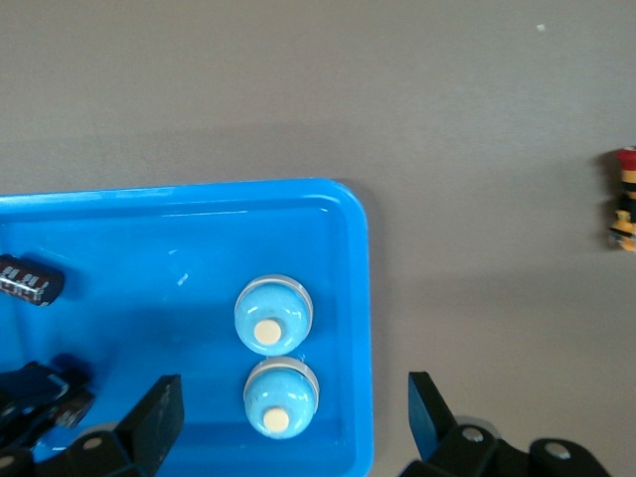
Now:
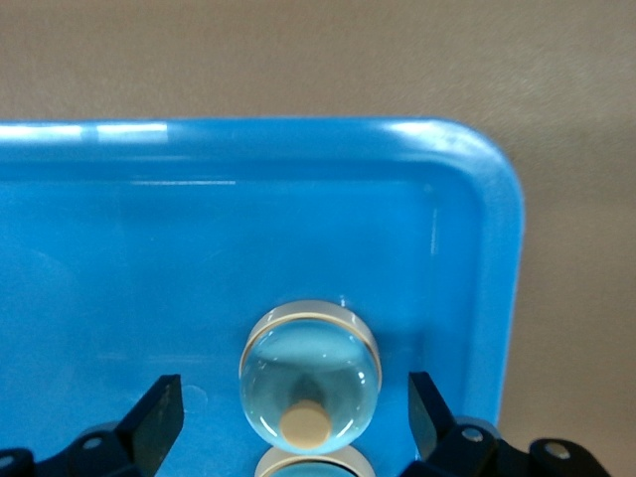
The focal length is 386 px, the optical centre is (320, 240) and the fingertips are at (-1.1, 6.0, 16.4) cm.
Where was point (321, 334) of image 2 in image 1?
[277, 288]
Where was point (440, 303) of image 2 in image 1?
[339, 275]
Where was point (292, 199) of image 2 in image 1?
[258, 220]
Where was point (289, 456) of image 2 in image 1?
[265, 365]
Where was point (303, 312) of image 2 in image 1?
[268, 279]
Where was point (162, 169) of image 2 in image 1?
[185, 207]
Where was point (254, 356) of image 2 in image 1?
[242, 303]
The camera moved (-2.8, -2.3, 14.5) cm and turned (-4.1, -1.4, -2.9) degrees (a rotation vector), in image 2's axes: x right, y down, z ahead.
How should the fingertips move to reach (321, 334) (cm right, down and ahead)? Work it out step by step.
Same point in image 1: (277, 288)
Lens distortion: small
Corrected for the turn = (277, 288) rotated by (4.1, 1.4, 2.9) degrees = (285, 258)
Shift in y = 258 - 334 = -76 px
Pixels from centre = 258 - 240 = 18 px
Depth = (focal length * move down - pixels from centre * move ahead) / shift = (386 * (-2.3) - 18 * 14.5) / (-76) = (-887.8 - 261) / (-76) = -1148.8 / (-76) = 15.1 cm
Right of the camera = (x - centre x) * depth / focal length = (321 - 320) * 15.1 / 386 = 0.0 cm
Down from the camera = (y - centre y) * depth / focal length = (334 - 240) * 15.1 / 386 = 3.7 cm
From the fingertips = (right, down, depth) - fingertips = (0.0, 3.7, 15.1) - (-1.1, 6.0, 16.4) = (1.1, -2.3, -1.3) cm
Between the fingers? no
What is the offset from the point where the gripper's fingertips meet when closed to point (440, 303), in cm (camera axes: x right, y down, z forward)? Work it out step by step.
Same point in image 1: (339, 275)
Lens distortion: small
Corrected for the turn = (339, 275) rotated by (4.1, 1.4, 2.9) degrees = (347, 248)
Shift in x = 347 - 440 = -93 px
Pixels from centre = 347 - 320 = 27 px
Depth = (focal length * move right - pixels from centre * move ahead) / shift = (386 * (-2.8) - 27 * 14.5) / (-93) = (-1080.8 - 391.5) / (-93) = -1472.3 / (-93) = 15.8 cm
Right of the camera = (x - centre x) * depth / focal length = (440 - 320) * 15.8 / 386 = 4.9 cm
Down from the camera = (y - centre y) * depth / focal length = (303 - 240) * 15.8 / 386 = 2.6 cm
From the fingertips = (right, down, depth) - fingertips = (4.9, 2.6, 15.8) - (-1.1, 6.0, 16.4) = (6.0, -3.4, -0.6) cm
Between the fingers? no
